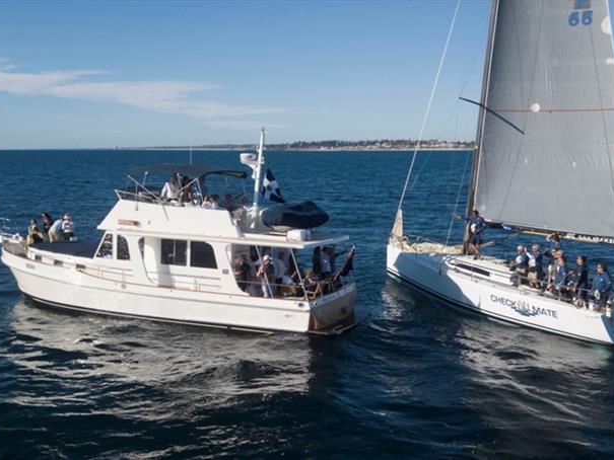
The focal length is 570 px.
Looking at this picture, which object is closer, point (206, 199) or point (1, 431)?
point (1, 431)

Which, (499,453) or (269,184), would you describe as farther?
(269,184)

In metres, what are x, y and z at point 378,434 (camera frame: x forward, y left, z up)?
(12.03, -1.51, -4.36)

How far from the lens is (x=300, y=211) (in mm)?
17553

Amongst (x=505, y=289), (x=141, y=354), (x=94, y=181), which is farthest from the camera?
(x=94, y=181)

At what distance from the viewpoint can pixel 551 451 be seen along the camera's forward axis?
11183mm

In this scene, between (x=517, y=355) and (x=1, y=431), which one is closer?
(x=1, y=431)

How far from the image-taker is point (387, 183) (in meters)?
77.4

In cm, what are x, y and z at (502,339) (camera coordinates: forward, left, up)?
(1785, -622, -350)

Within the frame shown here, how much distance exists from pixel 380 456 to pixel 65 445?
631 cm

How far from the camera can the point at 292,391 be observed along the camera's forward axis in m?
13.9

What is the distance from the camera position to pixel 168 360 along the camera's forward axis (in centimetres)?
1574

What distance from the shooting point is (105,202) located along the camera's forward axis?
161 feet

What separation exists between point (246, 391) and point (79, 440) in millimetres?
3883

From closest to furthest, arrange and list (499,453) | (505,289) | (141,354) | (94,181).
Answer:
(499,453) → (141,354) → (505,289) → (94,181)

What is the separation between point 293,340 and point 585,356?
28.2 feet

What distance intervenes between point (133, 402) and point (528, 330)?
12.6 m

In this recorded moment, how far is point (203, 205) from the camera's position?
18.2 meters

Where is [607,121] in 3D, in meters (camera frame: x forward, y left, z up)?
(18.54, -9.93, 3.60)

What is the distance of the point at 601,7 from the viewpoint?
17920mm

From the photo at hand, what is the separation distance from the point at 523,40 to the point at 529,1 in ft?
4.16

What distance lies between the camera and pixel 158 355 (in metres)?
16.1

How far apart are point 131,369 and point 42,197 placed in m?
42.6
